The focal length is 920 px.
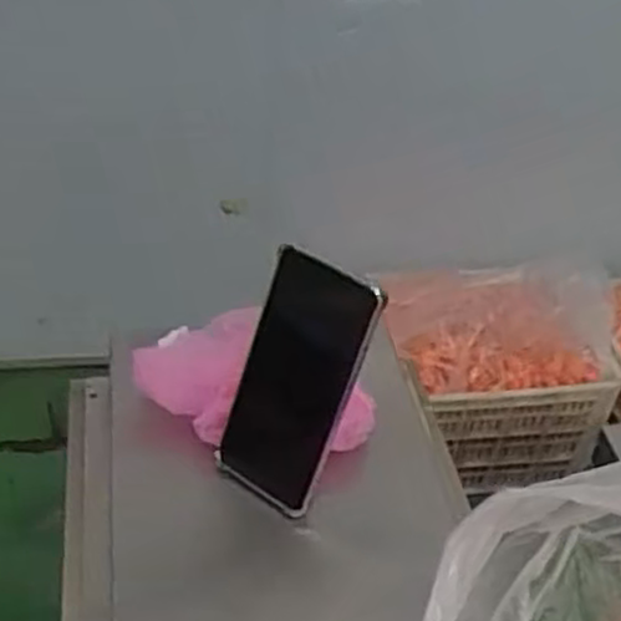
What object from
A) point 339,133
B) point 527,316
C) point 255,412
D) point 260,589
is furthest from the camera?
point 527,316

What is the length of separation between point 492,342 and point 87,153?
0.742 metres

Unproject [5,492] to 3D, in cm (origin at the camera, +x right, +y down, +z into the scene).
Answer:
(-52.3, 31.2, 154.4)

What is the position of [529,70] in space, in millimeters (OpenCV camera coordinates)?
(297, -324, 1276)

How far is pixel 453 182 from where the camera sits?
1.540 metres

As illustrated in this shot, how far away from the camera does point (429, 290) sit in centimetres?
156.8

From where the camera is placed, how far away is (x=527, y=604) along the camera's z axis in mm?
511

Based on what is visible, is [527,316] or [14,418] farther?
[14,418]

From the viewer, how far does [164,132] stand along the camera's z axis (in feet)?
4.618

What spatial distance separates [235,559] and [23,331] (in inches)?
47.87

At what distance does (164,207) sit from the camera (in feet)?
5.085

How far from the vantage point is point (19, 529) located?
1.557m

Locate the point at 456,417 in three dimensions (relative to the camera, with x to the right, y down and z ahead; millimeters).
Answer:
(248, 184, 1559)

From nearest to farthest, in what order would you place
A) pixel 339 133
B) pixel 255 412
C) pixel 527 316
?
pixel 255 412 < pixel 339 133 < pixel 527 316

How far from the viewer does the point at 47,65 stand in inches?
52.23

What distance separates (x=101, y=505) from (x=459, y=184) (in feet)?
3.232

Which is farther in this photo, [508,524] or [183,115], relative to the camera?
[183,115]

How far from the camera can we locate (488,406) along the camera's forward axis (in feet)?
5.093

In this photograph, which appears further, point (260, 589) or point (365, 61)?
point (365, 61)

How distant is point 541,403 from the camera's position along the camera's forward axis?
1.549m

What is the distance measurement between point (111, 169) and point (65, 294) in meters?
0.323

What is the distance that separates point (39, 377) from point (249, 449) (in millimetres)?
1315

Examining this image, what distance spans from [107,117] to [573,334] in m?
0.858
